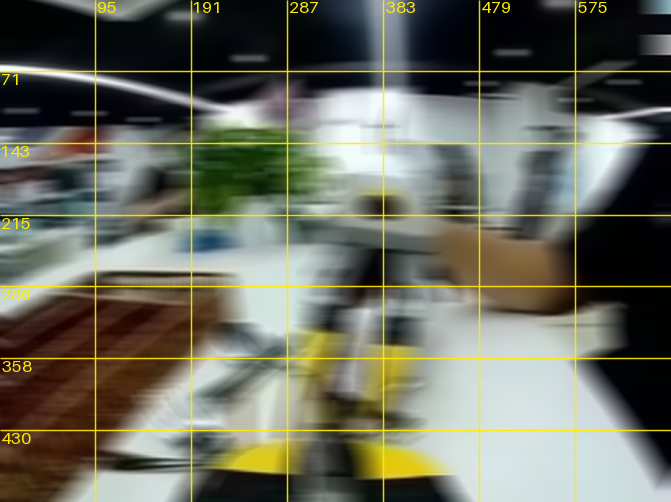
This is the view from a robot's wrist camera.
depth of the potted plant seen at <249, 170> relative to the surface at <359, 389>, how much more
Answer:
0.46 m
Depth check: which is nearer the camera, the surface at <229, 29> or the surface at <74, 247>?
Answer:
The surface at <74, 247>
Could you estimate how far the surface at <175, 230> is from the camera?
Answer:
0.83 m
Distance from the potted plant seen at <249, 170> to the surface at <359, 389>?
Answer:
0.58 m
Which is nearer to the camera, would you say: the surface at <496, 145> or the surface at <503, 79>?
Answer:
The surface at <503, 79>
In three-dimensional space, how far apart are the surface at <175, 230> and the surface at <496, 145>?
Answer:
4.81 m
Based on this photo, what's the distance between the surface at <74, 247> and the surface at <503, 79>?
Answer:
5.26 m
